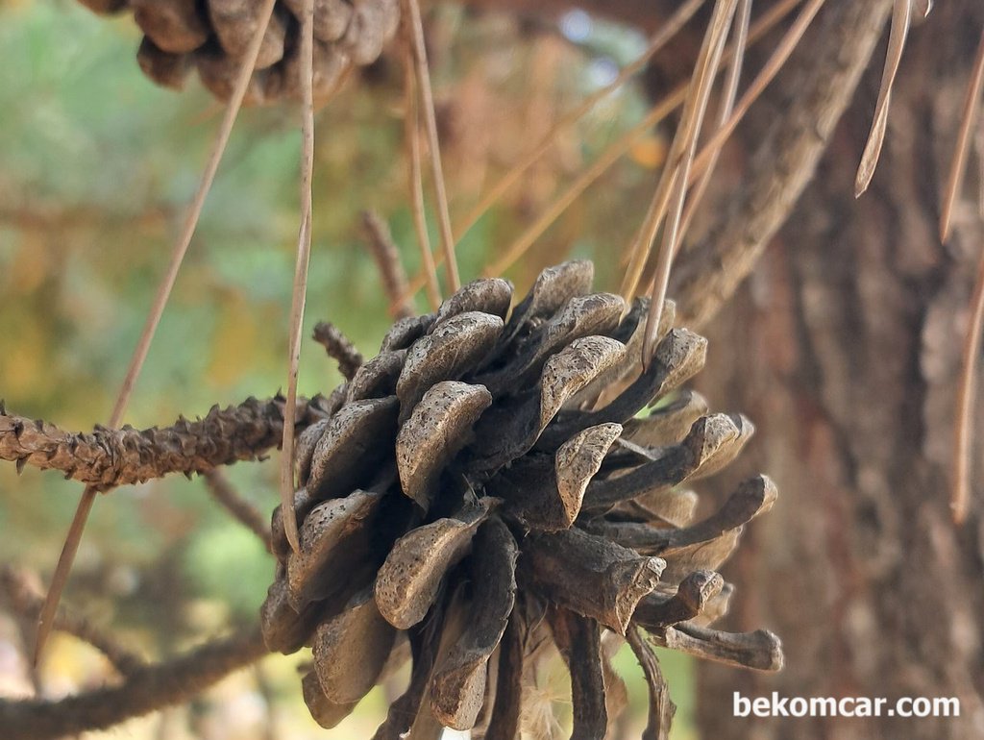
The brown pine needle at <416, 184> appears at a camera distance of 15.9 cm.
